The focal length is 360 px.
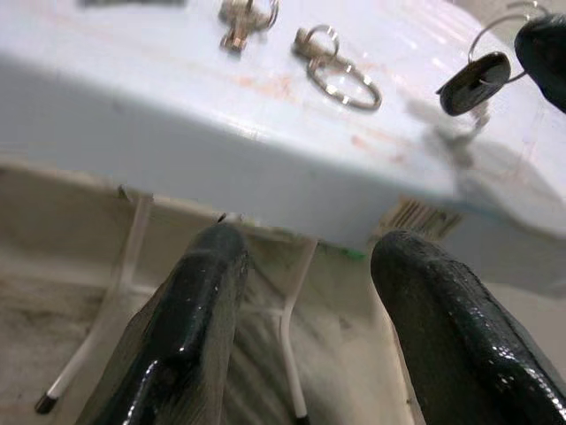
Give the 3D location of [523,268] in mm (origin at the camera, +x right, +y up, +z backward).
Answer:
(123, -30, -187)

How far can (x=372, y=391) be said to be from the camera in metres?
0.901

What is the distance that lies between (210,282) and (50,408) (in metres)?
0.799

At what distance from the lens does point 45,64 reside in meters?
0.110

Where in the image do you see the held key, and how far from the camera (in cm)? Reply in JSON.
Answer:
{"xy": [474, 82], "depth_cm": 19.9}

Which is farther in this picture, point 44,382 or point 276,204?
point 44,382

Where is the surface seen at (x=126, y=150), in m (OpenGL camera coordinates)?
(-0.059, 0.022, -0.129)

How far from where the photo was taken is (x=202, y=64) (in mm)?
148

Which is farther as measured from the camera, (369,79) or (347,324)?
(347,324)

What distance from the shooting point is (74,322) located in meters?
0.777

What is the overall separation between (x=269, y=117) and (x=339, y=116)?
0.041 meters

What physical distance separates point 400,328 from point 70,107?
0.401 ft

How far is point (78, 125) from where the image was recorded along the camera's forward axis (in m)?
0.121

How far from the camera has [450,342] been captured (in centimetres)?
6.3

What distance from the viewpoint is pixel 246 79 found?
0.508 ft

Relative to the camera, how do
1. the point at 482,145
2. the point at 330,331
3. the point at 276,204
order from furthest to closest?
the point at 330,331, the point at 482,145, the point at 276,204

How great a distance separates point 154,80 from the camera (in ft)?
0.414

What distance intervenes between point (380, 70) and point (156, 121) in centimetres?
17.1
